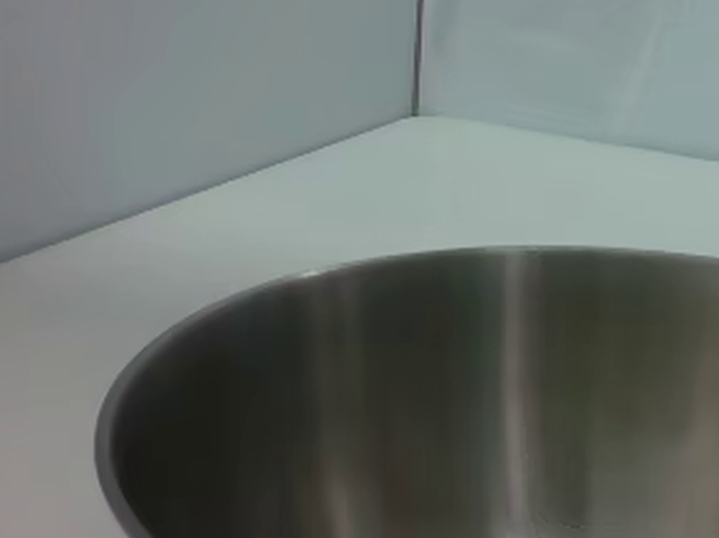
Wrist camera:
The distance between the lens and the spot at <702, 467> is 15.5 inches.
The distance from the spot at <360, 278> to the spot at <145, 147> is 13.9 inches.
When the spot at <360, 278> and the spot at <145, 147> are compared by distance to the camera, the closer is the spot at <360, 278>.
